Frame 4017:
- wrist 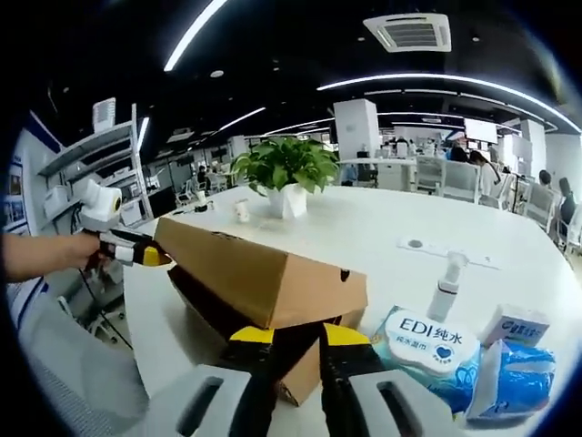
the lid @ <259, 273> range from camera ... 10 cm
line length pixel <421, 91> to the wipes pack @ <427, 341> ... 592 cm
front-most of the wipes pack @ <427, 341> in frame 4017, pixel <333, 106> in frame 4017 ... The wipes pack @ <427, 341> in frame 4017
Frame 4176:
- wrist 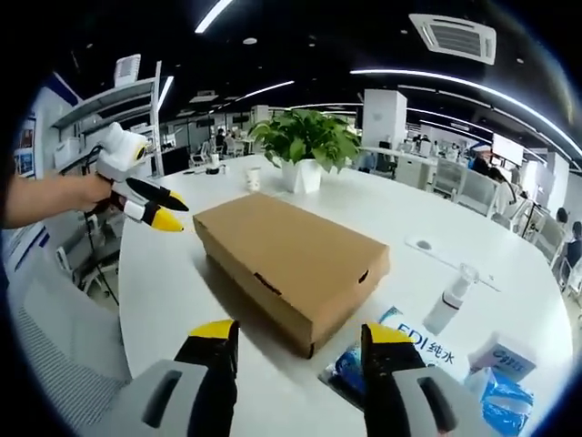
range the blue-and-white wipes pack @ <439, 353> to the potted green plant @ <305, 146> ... 56 cm
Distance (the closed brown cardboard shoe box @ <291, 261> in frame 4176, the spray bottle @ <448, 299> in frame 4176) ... 19 cm
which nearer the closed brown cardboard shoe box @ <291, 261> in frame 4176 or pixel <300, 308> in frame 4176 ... Pixel <300, 308> in frame 4176
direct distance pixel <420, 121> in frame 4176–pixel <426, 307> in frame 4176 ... 694 cm
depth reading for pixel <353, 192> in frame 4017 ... 98 cm
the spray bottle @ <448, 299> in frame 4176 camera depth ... 16 cm
